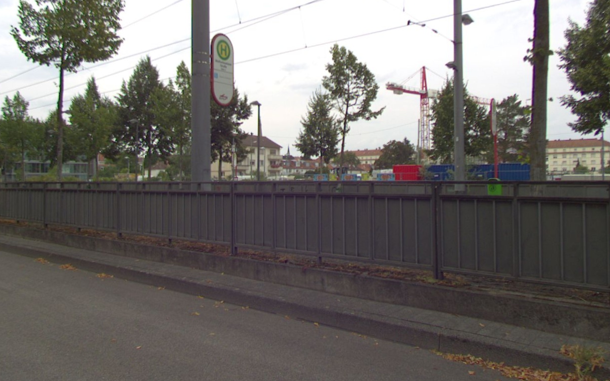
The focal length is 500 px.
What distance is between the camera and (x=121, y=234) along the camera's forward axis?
8335mm

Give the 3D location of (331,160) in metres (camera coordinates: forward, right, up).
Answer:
(35.25, 1.82, 2.06)

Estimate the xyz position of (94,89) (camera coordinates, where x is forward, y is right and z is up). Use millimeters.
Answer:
(52709, -23120, 10762)

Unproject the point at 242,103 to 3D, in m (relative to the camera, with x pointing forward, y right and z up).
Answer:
(41.62, -5.33, 7.20)

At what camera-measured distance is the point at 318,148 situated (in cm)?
3474

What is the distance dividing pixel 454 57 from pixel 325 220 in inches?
506

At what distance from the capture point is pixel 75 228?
364 inches

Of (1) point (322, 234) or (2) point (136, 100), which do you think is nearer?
(1) point (322, 234)

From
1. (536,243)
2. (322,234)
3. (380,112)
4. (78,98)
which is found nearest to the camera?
(536,243)

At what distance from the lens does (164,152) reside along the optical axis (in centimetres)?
4798

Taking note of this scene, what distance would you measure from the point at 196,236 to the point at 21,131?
37893 millimetres

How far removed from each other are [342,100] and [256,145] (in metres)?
5.25

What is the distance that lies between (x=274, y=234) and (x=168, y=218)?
2.16 metres

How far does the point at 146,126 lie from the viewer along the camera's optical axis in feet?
145

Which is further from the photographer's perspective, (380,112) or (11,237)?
(380,112)

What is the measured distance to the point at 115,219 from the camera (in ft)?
27.5

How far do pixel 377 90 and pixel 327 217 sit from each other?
14687mm

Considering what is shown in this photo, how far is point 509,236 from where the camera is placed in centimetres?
452

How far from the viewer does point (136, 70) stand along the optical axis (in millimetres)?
46748

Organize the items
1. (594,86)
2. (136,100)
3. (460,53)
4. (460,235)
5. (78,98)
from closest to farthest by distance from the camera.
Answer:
(460,235)
(460,53)
(594,86)
(136,100)
(78,98)

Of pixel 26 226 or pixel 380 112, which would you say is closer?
pixel 26 226

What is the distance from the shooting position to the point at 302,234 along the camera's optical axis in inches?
233

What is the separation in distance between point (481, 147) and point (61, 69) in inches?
933
